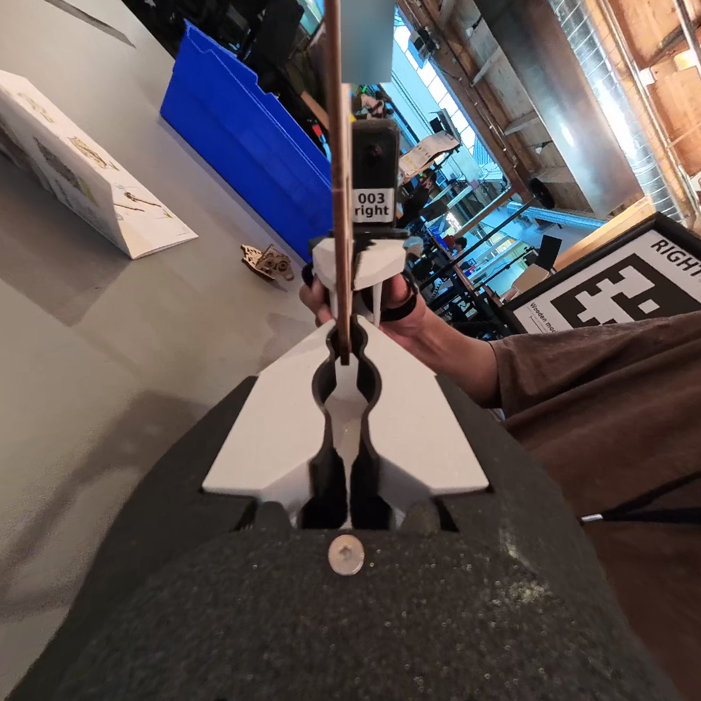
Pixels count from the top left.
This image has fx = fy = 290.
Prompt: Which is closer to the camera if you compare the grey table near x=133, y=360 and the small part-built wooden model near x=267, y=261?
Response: The nearer one is the grey table.

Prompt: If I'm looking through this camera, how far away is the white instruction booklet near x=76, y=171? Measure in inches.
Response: Looks like 5.4 in.

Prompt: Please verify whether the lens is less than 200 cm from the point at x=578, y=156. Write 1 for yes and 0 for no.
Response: 0

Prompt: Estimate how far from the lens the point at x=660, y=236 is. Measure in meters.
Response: 0.522 m.

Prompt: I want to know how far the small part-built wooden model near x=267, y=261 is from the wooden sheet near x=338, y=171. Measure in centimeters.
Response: 26.9 cm

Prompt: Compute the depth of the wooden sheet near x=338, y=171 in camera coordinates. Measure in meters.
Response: Roughly 0.080 m from the viewpoint.

